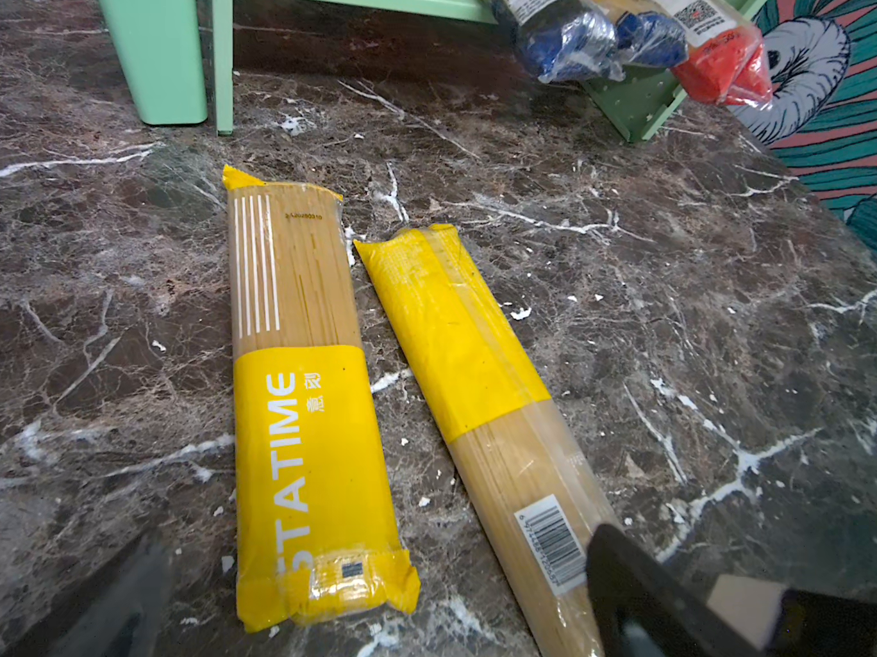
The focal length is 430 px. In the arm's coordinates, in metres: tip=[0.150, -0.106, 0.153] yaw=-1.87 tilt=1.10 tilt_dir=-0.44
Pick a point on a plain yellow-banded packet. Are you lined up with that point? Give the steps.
Plain yellow-banded packet: pixel (324, 564)
Spot straight below the gripper: (301, 591)
Offset right in the picture ≈ 0.010 m
Offset up in the picture ≈ 0.009 m
Picture right, in the arm's axes = (cos(yaw), sin(yaw)) = (cos(-1.87), sin(-1.87)) = (-0.295, -0.956)
Picture up, in the arm's axes = (-sin(yaw), cos(yaw)) = (0.956, -0.295)
Move = offset right × picture right + offset up × picture up = 0.010 × (-0.295, -0.956) + 0.009 × (0.956, -0.295) = (0.006, -0.012) m
Goal = tip + move = (0.150, -0.106) + (0.006, -0.012) = (0.156, -0.118) m
Length of the move = √(0.006² + (-0.012)²) = 0.013 m
Lined up (within 0.02 m)? 0.013 < 0.02, so yes
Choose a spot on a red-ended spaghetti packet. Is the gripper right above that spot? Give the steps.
Red-ended spaghetti packet: pixel (726, 76)
Spot straight below the gripper: (301, 591)
Offset right in the picture ≈ 0.300 m
Offset up in the picture ≈ 0.323 m
Picture right, in the arm's axes = (cos(yaw), sin(yaw)) = (cos(-1.87), sin(-1.87)) = (-0.295, -0.956)
Picture up, in the arm's axes = (-sin(yaw), cos(yaw)) = (0.956, -0.295)
Move = offset right × picture right + offset up × picture up = 0.300 × (-0.295, -0.956) + 0.323 × (0.956, -0.295) = (0.220, -0.382) m
Goal = tip + move = (0.150, -0.106) + (0.220, -0.382) = (0.370, -0.488) m
Length of the move = √(0.220² + (-0.382)²) = 0.441 m
Lined up (within 0.02 m)? 0.441 ≥ 0.02, so no
